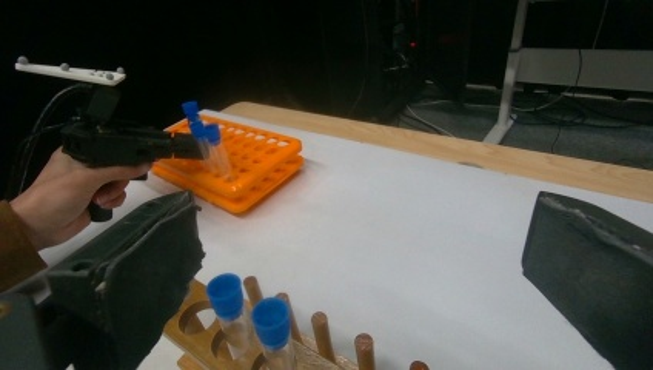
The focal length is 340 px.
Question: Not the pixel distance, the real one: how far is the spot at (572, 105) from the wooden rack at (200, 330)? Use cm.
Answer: ~212 centimetres.

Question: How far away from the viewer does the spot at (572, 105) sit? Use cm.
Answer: ~173 centimetres.

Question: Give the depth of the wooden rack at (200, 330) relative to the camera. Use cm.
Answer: ~19 centimetres.

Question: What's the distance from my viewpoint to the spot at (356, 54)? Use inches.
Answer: ~60 inches.

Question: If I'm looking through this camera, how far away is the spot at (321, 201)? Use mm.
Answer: ~404 millimetres.

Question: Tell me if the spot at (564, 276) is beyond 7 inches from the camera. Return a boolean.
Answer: False

